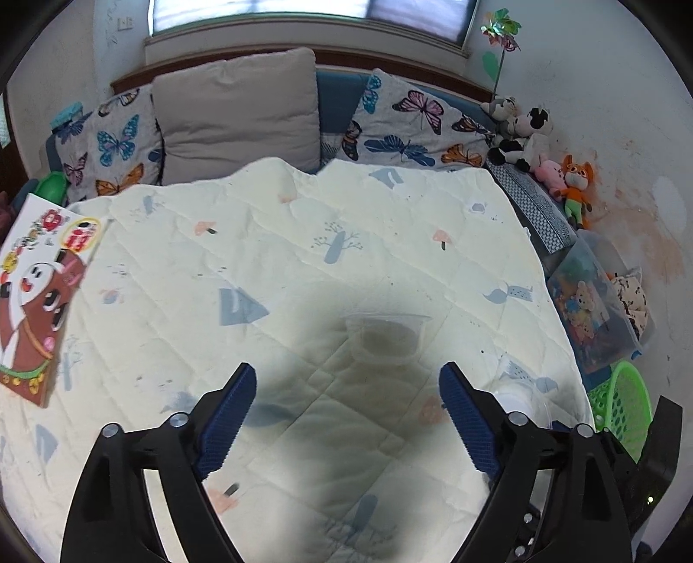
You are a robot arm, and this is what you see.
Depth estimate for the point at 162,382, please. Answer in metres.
0.168 m
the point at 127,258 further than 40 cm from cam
no
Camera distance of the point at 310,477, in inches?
6.0 in
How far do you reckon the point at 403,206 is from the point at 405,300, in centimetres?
13.6 cm
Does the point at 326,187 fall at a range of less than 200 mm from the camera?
no
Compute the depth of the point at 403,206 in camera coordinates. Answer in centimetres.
31.7 cm
